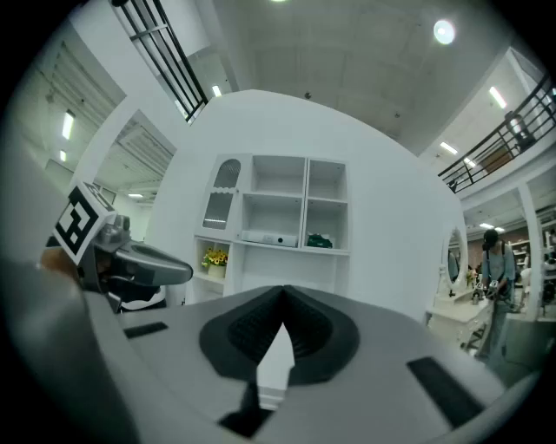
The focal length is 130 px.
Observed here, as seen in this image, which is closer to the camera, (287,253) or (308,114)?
(287,253)

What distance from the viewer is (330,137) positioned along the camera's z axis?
1190 millimetres

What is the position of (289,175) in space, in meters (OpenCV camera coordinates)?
(0.079, -0.390, 1.096)

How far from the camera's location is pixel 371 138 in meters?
1.177

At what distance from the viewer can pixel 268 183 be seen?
43.37 inches

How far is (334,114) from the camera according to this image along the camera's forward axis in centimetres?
130.3

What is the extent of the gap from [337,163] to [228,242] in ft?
2.968

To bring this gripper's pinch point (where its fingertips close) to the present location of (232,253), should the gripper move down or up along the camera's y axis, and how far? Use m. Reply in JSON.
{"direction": "down", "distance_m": 0.148}

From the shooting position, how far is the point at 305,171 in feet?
2.778

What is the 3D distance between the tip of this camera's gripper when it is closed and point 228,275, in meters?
0.747

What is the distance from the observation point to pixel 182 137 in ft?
4.856

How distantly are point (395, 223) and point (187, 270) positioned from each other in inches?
54.06

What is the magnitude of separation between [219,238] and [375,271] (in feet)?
3.795

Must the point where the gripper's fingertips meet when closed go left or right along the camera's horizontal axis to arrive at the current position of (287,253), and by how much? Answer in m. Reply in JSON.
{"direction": "right", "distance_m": 0.056}

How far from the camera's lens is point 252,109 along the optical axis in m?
1.423

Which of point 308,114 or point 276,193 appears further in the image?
point 308,114

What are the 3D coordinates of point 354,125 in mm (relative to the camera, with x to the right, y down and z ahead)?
(878, -1145, 1244)

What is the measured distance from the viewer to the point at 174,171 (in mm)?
1287

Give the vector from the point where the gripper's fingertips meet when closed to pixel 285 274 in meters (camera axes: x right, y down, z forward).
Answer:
(0.042, 0.343, 0.816)

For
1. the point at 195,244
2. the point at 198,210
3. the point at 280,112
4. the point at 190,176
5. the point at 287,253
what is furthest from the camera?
the point at 280,112

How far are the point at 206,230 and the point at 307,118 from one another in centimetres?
157.8

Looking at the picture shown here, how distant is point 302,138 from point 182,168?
1.391 meters

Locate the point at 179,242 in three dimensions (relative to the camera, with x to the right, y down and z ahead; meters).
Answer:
(-0.942, 0.203, 1.038)

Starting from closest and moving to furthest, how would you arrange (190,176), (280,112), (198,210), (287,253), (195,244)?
(195,244) < (287,253) < (198,210) < (190,176) < (280,112)

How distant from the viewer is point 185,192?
1.165m

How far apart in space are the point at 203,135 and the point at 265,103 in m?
0.938

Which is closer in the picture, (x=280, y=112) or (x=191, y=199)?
(x=191, y=199)
